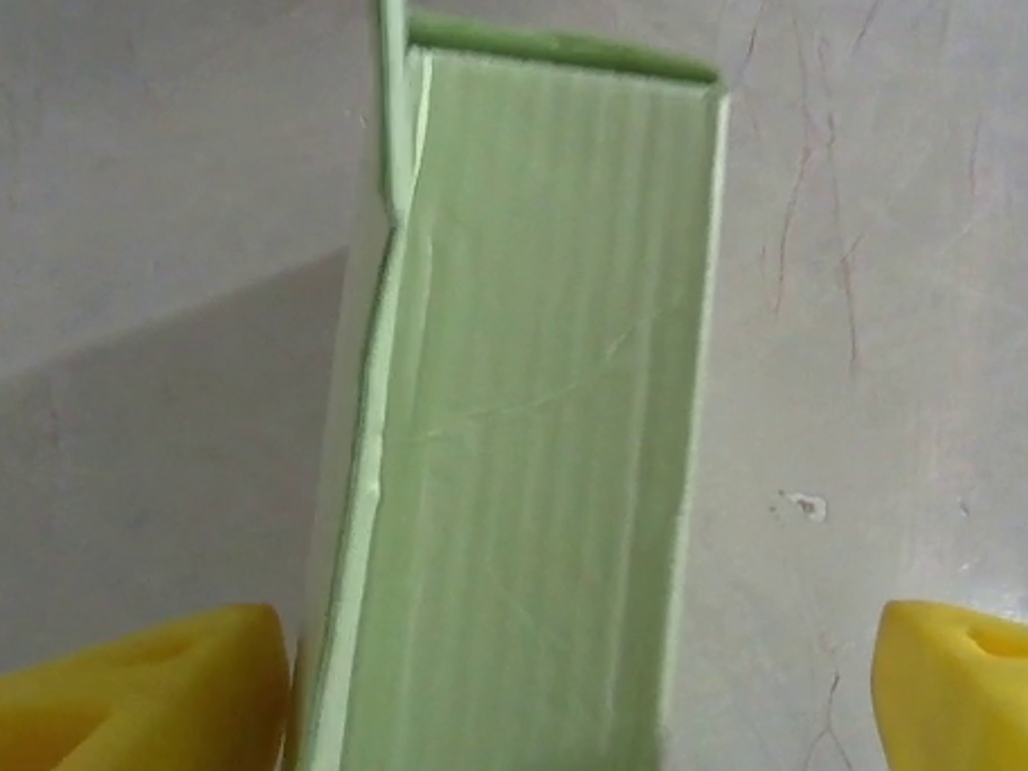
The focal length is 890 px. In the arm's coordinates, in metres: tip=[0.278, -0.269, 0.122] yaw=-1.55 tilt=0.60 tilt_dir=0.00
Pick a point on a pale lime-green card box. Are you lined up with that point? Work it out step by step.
Pale lime-green card box: at (482, 666)
Spot straight below the gripper: (579, 653)
Offset right in the image ~ -0.010 m
Offset up in the image ~ -0.001 m
Image right, in the arm's axes = (cos(yaw), sin(yaw)) = (cos(-1.55), sin(-1.55)) = (0.021, -1.000)
Image up, in the arm's axes = (-sin(yaw), cos(yaw)) = (1.000, 0.021)
Move = offset right * image right + offset up * image up = -0.010 * (0.021, -1.000) + (-0.001) * (1.000, 0.021) = (-0.001, 0.010) m
Target = tip + move = (0.278, -0.269) + (-0.001, 0.010) = (0.277, -0.259) m
Length of the move = sqrt((-0.001)**2 + 0.010**2) = 0.010 m
Lined up (within 0.02 m)? 0.010 < 0.02, so yes
